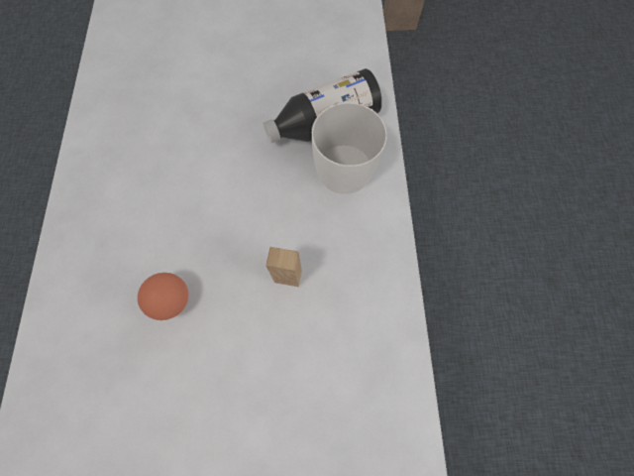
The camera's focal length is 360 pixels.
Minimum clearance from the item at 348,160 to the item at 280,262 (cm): 12
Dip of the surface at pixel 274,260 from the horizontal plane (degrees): 1
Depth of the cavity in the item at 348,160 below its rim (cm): 8
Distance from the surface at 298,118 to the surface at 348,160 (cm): 9
